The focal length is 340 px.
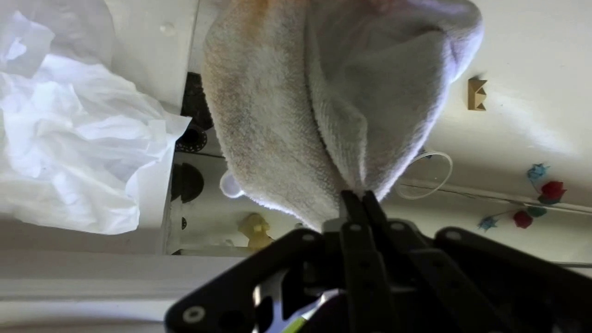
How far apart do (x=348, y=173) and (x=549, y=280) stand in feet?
0.27

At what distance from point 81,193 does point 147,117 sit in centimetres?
7.8

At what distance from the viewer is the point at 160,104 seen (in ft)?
0.82

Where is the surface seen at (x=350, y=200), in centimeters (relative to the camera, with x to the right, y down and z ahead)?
(2.4, 1.5, 15.4)

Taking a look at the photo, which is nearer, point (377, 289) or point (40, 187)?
point (377, 289)

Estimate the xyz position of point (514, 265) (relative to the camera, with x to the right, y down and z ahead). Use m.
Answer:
(0.066, 0.030, 0.103)

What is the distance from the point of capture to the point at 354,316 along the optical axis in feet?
0.25

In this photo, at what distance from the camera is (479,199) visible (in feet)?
2.59

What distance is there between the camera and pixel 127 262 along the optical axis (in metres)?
0.33

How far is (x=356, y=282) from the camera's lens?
0.297 ft

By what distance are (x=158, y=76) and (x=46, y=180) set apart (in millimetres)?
109

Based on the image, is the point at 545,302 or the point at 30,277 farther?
the point at 30,277

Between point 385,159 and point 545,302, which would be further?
point 385,159

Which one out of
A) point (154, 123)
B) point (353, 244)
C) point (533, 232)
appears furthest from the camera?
point (533, 232)

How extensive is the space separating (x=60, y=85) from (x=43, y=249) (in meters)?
0.19

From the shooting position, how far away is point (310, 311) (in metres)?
0.12

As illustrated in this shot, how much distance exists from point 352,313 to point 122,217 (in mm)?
244

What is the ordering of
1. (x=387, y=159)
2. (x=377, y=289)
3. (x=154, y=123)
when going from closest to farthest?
(x=377, y=289) < (x=387, y=159) < (x=154, y=123)

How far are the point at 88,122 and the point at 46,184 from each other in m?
0.06

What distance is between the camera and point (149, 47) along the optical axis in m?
0.22

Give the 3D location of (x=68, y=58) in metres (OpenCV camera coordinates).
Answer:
(-0.134, -0.064, 0.199)

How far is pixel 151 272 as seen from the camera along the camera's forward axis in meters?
0.32

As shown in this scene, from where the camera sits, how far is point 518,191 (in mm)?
793
